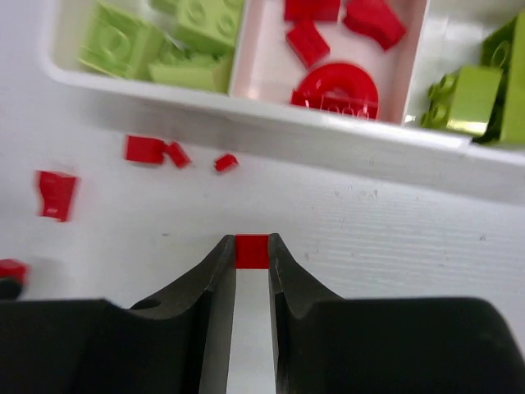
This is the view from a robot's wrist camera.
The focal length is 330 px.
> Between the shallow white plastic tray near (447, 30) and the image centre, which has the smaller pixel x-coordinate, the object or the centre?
The centre.
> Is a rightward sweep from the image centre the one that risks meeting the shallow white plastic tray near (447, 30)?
Yes.
